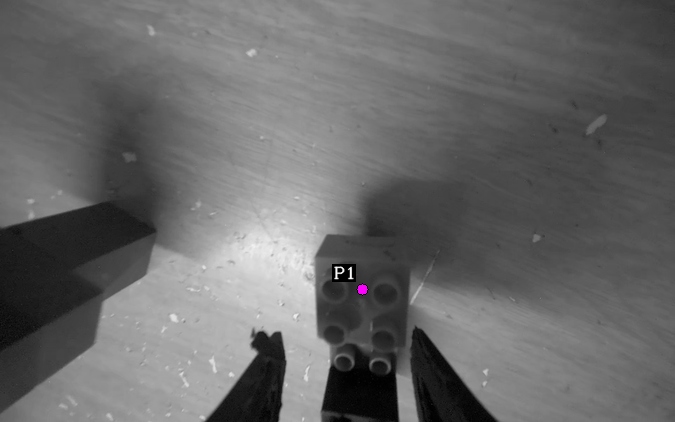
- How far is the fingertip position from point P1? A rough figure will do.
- 0.03 m
